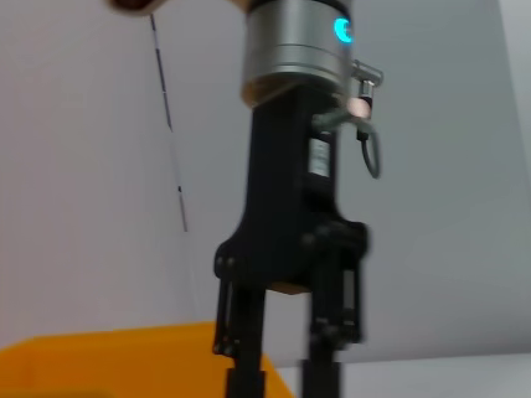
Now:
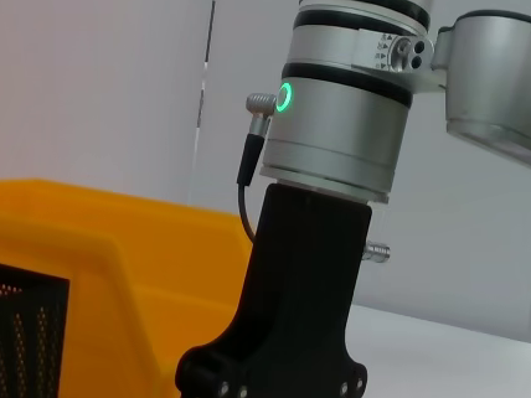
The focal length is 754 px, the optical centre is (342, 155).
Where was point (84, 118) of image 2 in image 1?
[71, 260]
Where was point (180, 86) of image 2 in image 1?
[157, 199]
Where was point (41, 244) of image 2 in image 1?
out of view
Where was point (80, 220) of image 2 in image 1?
[85, 366]
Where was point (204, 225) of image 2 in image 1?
[201, 337]
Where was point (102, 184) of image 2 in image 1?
[106, 317]
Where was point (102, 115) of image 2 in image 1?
[87, 252]
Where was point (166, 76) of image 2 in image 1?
[141, 194]
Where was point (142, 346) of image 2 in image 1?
out of view
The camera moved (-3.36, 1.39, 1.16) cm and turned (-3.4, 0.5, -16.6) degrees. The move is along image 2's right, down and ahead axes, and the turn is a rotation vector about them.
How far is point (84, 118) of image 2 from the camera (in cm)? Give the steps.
In image 1: (71, 260)
Lens distortion: small
Corrected for the turn = (71, 260) rotated by (3.4, -0.5, 16.6) degrees = (52, 133)
Parallax in x = 52 - 84 = -32 px
Pixels from centre = 52 - 342 = -290 px
Depth = (focal length * move right - pixels from centre * move ahead) / parallax = (754 * (-3.36) - (-290) * 1.16) / (-32) = (-2533.44 - (-336.4)) / (-32) = -2197.04 / (-32) = 68.7 cm
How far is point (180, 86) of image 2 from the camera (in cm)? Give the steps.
In image 1: (157, 199)
Lens distortion: small
Corrected for the turn = (157, 199) rotated by (3.4, -0.5, 16.6) degrees = (152, 99)
Parallax in x = 152 - 180 = -28 px
Pixels from centre = 152 - 342 = -190 px
Depth = (focal length * move right - pixels from centre * move ahead) / parallax = (754 * (-3.36) - (-190) * 1.16) / (-28) = (-2533.44 - (-220.4)) / (-28) = -2313.04 / (-28) = 82.6 cm
